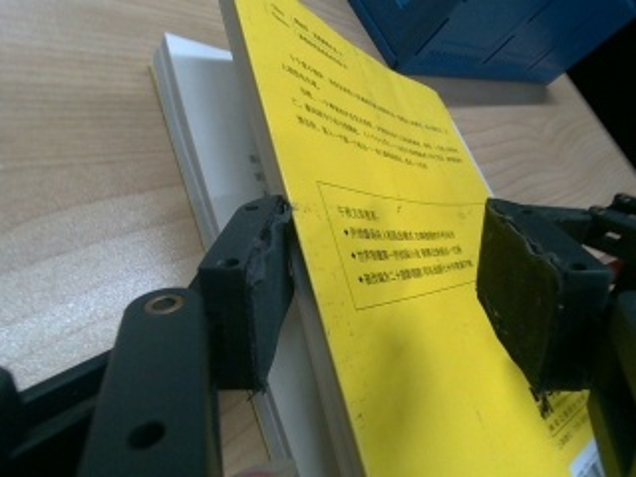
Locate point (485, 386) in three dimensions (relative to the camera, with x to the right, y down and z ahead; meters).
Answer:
(0.058, 0.051, 0.142)

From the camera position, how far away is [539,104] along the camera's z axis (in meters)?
0.361

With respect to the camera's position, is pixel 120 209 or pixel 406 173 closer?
pixel 120 209

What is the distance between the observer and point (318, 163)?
12.3cm

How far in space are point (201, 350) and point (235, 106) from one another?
114 millimetres

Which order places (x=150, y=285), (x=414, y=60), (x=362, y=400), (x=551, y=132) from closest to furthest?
(x=362, y=400), (x=150, y=285), (x=414, y=60), (x=551, y=132)

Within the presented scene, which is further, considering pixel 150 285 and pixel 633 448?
pixel 150 285

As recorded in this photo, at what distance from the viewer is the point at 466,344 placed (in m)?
0.148

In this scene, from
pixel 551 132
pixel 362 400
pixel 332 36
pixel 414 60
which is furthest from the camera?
pixel 551 132

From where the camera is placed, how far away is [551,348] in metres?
0.074

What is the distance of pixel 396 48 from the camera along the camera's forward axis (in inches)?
9.36

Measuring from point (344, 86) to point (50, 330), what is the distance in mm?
122

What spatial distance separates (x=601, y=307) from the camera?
6.9cm

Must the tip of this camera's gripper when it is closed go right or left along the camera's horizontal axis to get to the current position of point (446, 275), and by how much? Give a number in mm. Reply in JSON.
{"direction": "right", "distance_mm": 34}

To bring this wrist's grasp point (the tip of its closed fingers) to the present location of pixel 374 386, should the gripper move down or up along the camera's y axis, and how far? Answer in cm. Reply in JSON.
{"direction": "down", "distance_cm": 3.9}

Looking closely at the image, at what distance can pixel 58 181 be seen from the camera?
0.384ft

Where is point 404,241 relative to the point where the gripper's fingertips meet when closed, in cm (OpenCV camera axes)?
(1.6, 0.6, 4.3)

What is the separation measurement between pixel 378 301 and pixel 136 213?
71mm

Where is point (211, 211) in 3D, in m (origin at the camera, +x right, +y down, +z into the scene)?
(-0.031, -0.008, 0.133)

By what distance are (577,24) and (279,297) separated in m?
0.331

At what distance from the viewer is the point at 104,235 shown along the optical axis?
0.117 metres

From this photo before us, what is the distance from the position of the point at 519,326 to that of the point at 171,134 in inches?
4.60

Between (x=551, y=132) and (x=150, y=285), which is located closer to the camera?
(x=150, y=285)

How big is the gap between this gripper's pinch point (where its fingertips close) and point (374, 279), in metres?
0.022

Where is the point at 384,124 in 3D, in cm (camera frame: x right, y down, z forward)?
(2.8, -4.8, 17.8)

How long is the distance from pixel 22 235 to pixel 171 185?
0.130 feet

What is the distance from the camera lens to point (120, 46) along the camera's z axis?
14.8 centimetres
